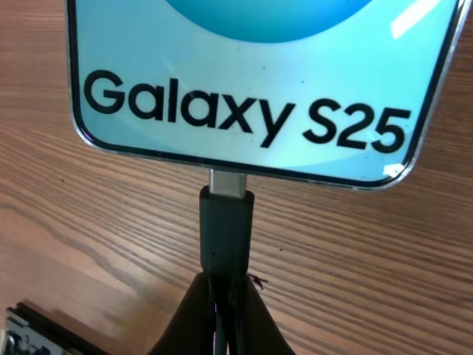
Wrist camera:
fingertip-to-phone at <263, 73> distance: 61 millimeters.
